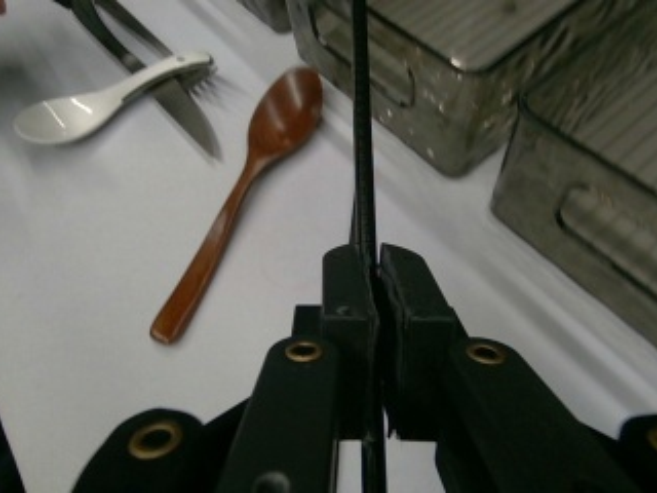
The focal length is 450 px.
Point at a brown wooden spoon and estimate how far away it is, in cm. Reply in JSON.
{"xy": [286, 118], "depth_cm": 26.3}
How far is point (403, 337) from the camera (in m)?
0.072
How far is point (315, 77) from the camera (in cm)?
26.9
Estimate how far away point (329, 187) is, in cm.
25.3
